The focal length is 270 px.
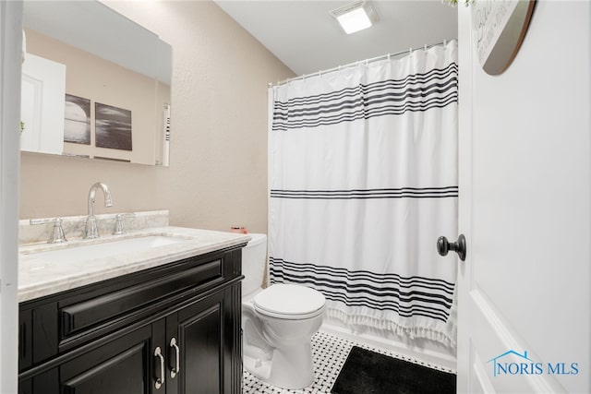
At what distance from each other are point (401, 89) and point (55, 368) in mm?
2121

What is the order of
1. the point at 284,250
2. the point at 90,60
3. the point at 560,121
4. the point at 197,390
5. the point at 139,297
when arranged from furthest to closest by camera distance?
the point at 284,250 > the point at 90,60 > the point at 197,390 > the point at 139,297 > the point at 560,121

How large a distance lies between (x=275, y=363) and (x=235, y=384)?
0.45m

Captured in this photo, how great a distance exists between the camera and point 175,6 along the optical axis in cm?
154

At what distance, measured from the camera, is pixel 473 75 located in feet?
2.37

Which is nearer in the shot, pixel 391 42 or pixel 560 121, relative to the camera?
pixel 560 121

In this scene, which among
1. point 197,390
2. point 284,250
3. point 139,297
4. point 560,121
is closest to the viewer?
point 560,121

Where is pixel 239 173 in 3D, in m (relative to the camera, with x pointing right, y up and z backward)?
(-0.43, 0.18, -2.06)

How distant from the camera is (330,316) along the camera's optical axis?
2105mm

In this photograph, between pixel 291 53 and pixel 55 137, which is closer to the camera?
pixel 55 137

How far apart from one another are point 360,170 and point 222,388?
152 centimetres

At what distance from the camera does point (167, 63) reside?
1480 millimetres

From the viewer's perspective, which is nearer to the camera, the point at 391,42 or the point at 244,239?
the point at 244,239

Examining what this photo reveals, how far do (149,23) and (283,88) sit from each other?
45.2 inches

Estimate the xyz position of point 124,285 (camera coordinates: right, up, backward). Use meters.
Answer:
(-0.48, -0.25, -0.75)

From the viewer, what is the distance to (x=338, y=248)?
2064 mm

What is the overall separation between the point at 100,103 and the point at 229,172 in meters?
0.88

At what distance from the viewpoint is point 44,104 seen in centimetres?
103

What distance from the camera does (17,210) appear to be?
347 millimetres

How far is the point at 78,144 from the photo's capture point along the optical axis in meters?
1.14

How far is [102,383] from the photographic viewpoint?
708mm

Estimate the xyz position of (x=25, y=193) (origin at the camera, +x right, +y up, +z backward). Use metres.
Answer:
(-1.01, 0.01, -1.01)

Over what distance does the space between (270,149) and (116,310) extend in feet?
6.07
